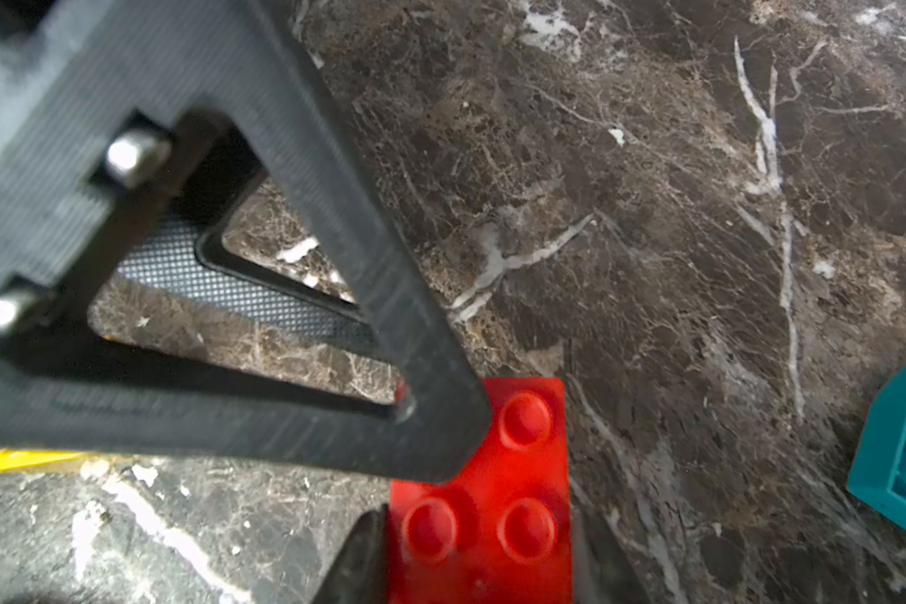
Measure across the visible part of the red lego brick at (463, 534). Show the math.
Physical size ≈ 3.0 cm
Opposite edges: (388, 534), (569, 534)
Size in the image = 569 − 388 = 181 px
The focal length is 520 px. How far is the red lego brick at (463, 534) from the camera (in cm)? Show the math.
Depth = focal length × physical size / size in the image = 520 × 3.0 / 181 = 8.6 cm
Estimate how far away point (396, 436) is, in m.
0.08
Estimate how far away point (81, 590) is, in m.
0.17
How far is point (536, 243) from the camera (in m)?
0.21
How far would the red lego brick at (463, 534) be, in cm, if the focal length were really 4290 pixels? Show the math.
Depth = focal length × physical size / size in the image = 4290 × 3.0 / 181 = 71.1 cm
